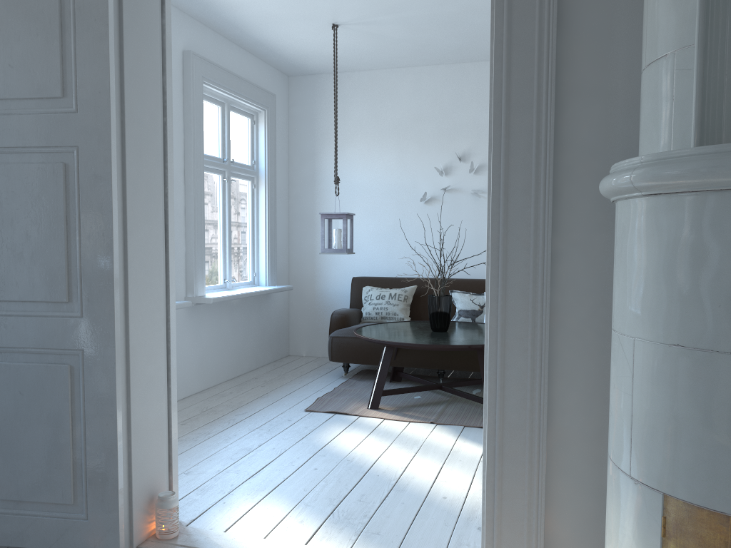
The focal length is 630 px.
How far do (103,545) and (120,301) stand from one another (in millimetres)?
889

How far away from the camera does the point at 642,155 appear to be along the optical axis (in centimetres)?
150

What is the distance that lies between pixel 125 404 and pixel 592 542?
165 cm

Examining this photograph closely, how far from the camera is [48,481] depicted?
2.31 m

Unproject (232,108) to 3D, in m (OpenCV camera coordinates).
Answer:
(-1.13, -1.51, 5.38)

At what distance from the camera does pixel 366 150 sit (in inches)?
241

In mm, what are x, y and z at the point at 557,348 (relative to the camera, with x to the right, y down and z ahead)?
(572, 187, 1882)

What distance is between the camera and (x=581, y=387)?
6.13ft

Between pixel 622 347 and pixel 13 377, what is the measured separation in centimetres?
206

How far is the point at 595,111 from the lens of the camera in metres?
1.81

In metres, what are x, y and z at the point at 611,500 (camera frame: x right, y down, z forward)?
(0.60, 0.52, 1.54)

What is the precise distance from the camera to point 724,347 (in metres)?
1.22

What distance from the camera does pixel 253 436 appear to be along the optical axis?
3.78 metres

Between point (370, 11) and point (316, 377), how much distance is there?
2932mm

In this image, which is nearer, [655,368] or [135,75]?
[655,368]

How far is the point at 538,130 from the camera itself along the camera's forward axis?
1.81m

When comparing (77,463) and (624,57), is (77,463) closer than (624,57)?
No

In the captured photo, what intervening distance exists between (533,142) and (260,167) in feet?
14.1

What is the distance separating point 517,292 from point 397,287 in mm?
4010

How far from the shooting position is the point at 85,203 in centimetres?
222

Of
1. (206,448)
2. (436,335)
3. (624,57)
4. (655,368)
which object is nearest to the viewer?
(655,368)

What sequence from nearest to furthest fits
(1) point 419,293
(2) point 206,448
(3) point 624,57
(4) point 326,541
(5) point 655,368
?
(5) point 655,368 → (3) point 624,57 → (4) point 326,541 → (2) point 206,448 → (1) point 419,293

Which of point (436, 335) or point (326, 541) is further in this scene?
point (436, 335)
